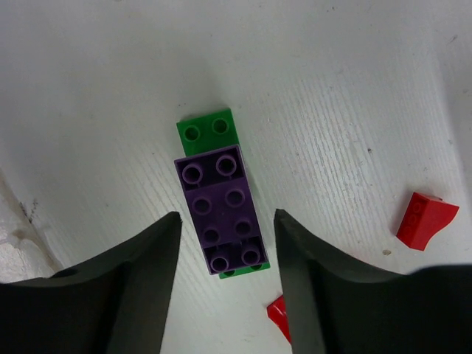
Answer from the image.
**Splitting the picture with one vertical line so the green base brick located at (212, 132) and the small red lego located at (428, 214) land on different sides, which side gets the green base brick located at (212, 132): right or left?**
left

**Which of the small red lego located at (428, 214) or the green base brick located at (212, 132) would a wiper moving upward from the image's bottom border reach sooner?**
the small red lego

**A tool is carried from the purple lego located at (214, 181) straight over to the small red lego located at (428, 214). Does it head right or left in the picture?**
right

